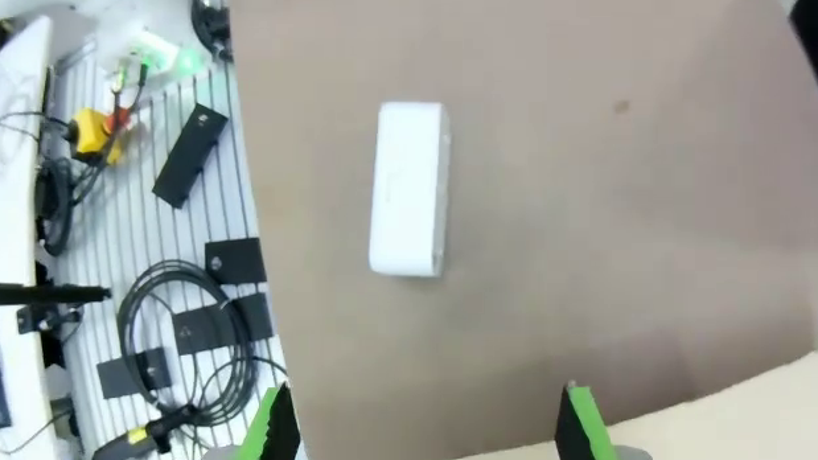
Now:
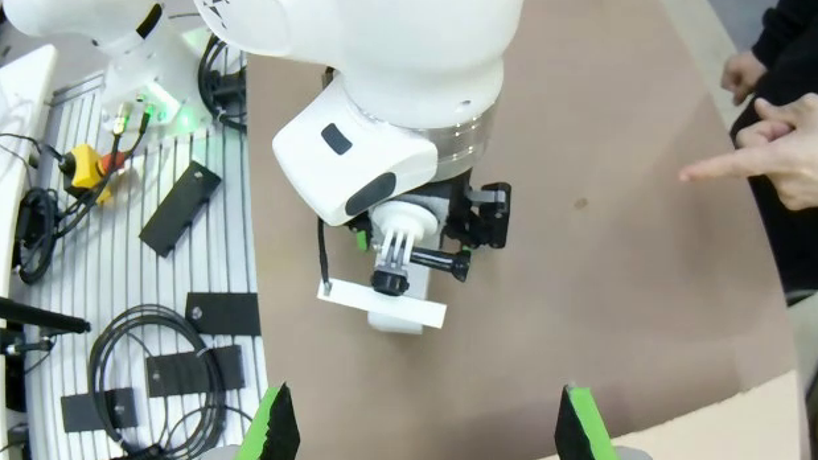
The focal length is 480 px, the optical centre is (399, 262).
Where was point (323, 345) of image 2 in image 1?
[333, 293]
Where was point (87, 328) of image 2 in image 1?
[108, 295]
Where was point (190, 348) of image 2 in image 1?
[214, 301]
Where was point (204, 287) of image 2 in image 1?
[222, 234]
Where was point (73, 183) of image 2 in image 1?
[79, 149]
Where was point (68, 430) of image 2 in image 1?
[107, 396]
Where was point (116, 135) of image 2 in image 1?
[116, 93]
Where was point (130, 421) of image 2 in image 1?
[163, 381]
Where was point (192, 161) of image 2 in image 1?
[197, 105]
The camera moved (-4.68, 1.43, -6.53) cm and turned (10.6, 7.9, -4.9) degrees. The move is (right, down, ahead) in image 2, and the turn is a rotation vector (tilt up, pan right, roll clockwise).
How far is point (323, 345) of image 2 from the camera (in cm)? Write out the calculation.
Match in image 1: (333, 293)
Lens distortion: small
Without the rotation = (333, 293) rotated by (-10.6, -7.9, 4.9) degrees = (254, 378)
Shift in x = 254 − 323 = -69 px
Pixels from centre = 254 − 399 = -145 px
Depth = (focal length × move right − pixels from centre × move ahead) / shift = (480 × (-4.68) − (-145) × (-6.53)) / (-69) = (-2246.4 − 946.85) / (-69) = -3193.25 / (-69) = 46.3 cm
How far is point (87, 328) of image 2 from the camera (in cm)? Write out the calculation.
Match in image 1: (108, 295)
Lens distortion: too large to triangulate
Estimated depth ≈ 57.0 cm
